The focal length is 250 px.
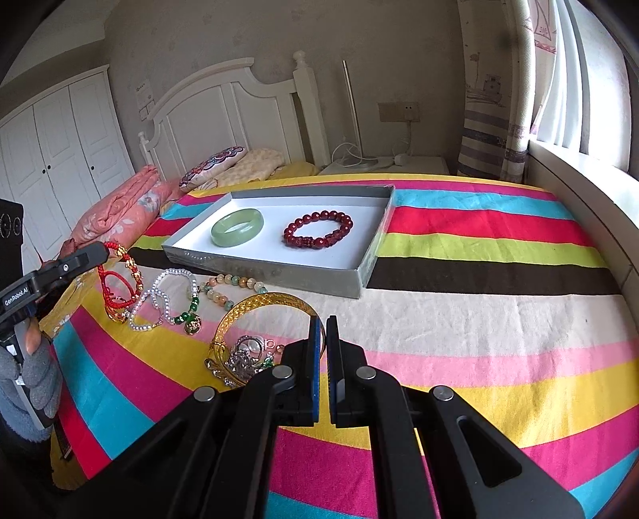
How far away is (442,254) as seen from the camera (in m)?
0.22

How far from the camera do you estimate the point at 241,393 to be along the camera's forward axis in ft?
0.24

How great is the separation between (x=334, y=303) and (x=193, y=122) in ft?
5.07

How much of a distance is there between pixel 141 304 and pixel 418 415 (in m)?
0.33

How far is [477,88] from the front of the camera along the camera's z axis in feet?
1.52

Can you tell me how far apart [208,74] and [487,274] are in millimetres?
1483

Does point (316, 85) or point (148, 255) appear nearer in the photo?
point (148, 255)

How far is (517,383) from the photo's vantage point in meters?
0.11

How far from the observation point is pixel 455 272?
20.2 cm

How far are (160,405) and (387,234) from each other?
0.921 ft

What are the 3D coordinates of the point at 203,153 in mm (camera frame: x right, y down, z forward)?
(-733, -690, 1306)

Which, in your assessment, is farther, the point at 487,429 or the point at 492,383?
the point at 492,383

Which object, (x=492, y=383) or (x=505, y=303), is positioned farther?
(x=505, y=303)

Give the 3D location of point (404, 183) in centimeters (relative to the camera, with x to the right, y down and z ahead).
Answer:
(13.7, -13.3, 37.5)

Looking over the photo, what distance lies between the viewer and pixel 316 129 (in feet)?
3.27

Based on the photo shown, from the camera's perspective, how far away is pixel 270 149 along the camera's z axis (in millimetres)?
1147

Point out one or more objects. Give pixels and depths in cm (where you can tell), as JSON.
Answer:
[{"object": "gold mesh bangle", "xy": [264, 304]}, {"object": "pastel bead bracelet", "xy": [232, 282]}, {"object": "window sill", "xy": [578, 187]}, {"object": "white headboard", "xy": [224, 116], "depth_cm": 109.8}, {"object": "pearl necklace", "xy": [160, 296]}, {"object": "green bead pendant", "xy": [191, 319], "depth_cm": 21.1}]

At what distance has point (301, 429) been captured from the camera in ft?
0.41
